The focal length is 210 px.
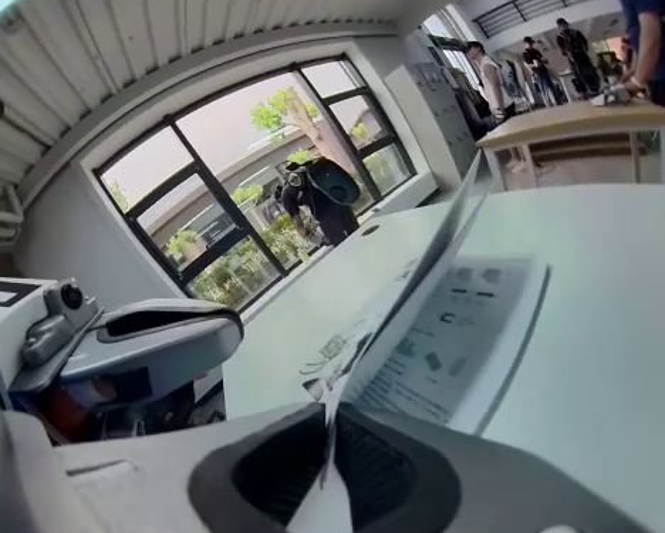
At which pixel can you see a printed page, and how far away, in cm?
(465, 326), 15.2 cm

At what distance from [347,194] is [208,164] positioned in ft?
5.111

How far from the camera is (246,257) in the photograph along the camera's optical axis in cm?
230.9

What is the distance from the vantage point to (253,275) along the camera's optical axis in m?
2.358

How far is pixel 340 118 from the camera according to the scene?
275.1 centimetres

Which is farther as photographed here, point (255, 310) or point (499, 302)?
point (255, 310)

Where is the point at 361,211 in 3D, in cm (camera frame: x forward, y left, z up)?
(291.0, -39.2, 75.6)

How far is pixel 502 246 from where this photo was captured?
8.07 inches

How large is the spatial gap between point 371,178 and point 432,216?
8.881 feet

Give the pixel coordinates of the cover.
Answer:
(424, 290)

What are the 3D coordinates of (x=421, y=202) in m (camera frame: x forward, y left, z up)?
(2.972, -1.266, 0.943)

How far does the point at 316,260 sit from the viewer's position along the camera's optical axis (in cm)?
232.9

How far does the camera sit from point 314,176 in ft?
5.580

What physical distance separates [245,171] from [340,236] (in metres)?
1.346

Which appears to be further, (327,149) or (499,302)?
(327,149)

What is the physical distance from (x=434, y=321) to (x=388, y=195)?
10.097ft

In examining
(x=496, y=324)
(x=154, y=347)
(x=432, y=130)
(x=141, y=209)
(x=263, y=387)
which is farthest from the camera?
(x=432, y=130)

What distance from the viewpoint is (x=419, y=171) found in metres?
3.190

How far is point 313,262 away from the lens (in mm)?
2318
